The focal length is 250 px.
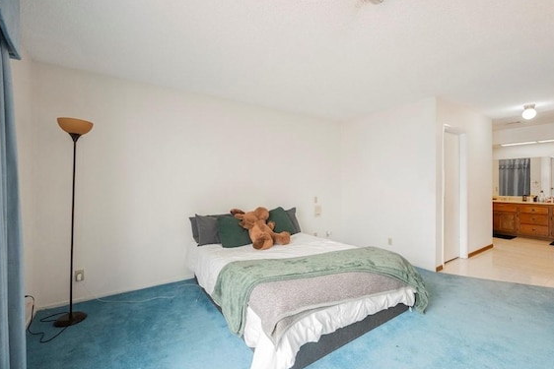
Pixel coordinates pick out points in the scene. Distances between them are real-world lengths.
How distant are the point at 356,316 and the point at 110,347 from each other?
74.8 inches

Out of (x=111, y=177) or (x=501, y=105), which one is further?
(x=501, y=105)

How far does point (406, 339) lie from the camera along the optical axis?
197 centimetres

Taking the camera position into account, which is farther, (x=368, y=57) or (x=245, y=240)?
(x=245, y=240)

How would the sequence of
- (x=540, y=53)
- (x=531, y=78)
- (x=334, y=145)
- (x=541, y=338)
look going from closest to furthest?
(x=541, y=338) < (x=540, y=53) < (x=531, y=78) < (x=334, y=145)

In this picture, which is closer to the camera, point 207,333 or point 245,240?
point 207,333

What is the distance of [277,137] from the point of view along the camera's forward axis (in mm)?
4157

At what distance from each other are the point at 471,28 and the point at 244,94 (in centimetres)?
251

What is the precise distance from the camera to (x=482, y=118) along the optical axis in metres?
4.40

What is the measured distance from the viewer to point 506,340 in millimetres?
1920

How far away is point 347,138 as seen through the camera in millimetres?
4897

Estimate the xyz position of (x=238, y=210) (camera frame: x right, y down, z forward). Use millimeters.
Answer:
(-524, 352, 3475)

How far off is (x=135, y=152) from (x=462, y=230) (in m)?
5.00

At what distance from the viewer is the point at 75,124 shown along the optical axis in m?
2.30

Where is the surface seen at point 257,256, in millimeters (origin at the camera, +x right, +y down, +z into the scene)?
(-195, 756, 2653)

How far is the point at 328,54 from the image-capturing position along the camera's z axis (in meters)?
2.40

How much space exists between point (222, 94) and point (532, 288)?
451cm

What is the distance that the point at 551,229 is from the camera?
4.97m

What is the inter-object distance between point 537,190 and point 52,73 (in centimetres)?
875

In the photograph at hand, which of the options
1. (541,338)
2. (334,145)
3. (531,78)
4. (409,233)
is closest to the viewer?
(541,338)

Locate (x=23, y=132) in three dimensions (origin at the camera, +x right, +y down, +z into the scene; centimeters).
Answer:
(-225, -46, 232)

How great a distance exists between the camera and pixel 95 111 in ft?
9.38

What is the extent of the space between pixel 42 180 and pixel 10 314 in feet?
5.63
